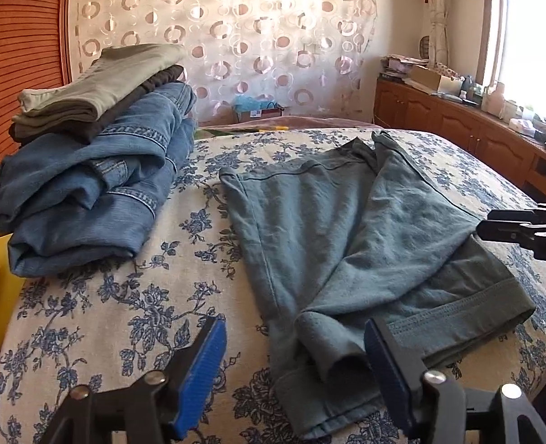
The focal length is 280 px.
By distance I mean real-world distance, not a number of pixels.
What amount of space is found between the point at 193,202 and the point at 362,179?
0.178m

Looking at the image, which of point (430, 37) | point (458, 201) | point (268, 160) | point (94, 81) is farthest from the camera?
point (430, 37)

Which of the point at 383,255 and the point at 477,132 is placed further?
the point at 477,132

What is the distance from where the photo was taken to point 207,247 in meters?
0.216

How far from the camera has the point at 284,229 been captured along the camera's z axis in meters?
0.219

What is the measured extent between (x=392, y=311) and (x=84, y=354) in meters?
0.200

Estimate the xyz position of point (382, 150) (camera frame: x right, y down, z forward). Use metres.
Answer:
(0.127, -0.087, 0.302)

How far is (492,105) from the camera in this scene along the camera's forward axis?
4.023 feet

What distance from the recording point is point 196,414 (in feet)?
0.223

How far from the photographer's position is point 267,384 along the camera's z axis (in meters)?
0.127

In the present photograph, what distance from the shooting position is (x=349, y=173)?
0.298 m

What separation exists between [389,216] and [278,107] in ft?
6.152

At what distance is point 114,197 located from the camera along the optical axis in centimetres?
20.2

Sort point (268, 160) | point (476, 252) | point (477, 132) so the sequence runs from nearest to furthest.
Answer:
point (476, 252), point (268, 160), point (477, 132)

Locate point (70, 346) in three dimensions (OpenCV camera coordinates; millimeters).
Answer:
(-141, 78, 136)

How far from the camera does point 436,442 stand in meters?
0.039

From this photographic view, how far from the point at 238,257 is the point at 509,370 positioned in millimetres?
214

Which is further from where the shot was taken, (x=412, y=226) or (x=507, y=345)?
(x=412, y=226)

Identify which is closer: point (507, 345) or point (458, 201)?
point (507, 345)

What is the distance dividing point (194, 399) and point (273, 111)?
6.429ft

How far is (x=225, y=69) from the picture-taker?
178.1 cm

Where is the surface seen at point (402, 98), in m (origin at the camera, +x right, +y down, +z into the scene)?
(0.939, -0.953, 1.771)

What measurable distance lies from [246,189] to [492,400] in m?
0.257
